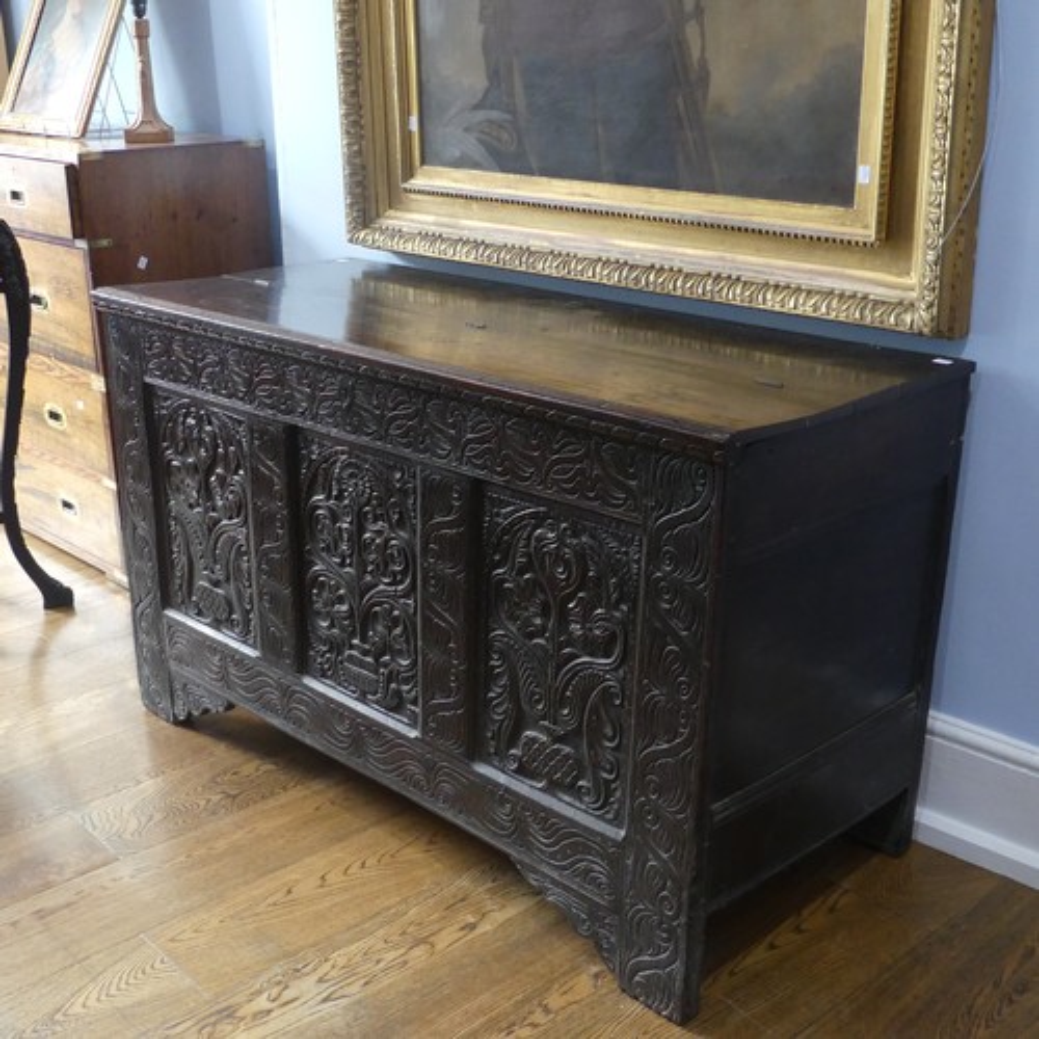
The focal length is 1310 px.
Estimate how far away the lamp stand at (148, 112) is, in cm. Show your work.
Endpoints: (147, 18), (146, 145)
Real size ≈ 28.7 cm
Size in pixels = √((147 - 146)² + (145 - 18)²) = 127 px
Depth = focal length · real size / size in pixels = 1310 · 28.7 / 127 = 296.0 cm
